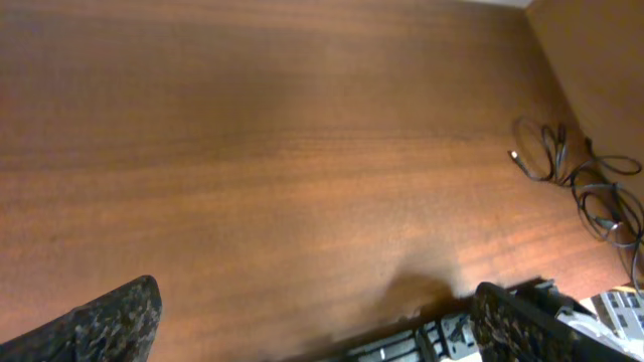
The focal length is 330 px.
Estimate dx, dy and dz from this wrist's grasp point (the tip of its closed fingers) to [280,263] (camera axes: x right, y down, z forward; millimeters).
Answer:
(-64, 93, 409)

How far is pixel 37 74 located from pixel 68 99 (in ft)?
0.182

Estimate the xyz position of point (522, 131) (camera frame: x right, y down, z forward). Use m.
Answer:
(0.496, -0.125, 0.804)

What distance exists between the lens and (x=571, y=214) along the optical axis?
0.768 m

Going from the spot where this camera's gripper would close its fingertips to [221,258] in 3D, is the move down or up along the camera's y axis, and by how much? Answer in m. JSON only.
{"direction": "down", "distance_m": 0.079}

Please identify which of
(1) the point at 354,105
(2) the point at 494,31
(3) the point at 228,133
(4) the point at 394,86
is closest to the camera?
(3) the point at 228,133

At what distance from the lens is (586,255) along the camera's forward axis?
0.740m

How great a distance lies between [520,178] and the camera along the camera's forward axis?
0.748 meters

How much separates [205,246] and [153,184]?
120 mm

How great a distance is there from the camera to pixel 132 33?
545mm

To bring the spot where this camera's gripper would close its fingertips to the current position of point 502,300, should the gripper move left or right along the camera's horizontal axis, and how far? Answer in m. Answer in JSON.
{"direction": "right", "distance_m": 0.047}

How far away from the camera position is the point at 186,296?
1.469 ft

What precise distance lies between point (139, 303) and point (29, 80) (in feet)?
1.864

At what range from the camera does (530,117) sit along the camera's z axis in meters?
0.835

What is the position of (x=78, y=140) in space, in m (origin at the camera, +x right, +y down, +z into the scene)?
(-0.350, -0.060, 0.464)

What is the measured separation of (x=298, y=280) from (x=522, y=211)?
1.742 feet

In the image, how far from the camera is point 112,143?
18.86 inches

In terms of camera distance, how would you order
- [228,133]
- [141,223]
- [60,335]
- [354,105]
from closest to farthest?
[60,335], [141,223], [228,133], [354,105]

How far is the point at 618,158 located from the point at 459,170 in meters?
0.488

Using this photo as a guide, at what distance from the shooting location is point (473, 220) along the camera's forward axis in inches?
26.00

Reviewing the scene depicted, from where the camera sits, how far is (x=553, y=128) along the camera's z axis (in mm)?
854

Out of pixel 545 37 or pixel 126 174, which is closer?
pixel 126 174

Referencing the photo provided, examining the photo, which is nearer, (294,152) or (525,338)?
(525,338)

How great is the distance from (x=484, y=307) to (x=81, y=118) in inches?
22.43

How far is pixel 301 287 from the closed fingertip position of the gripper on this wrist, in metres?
0.429

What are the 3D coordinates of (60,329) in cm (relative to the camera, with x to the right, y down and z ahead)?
(-5.0, 2.8, 6.2)

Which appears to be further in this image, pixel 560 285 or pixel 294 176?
pixel 560 285
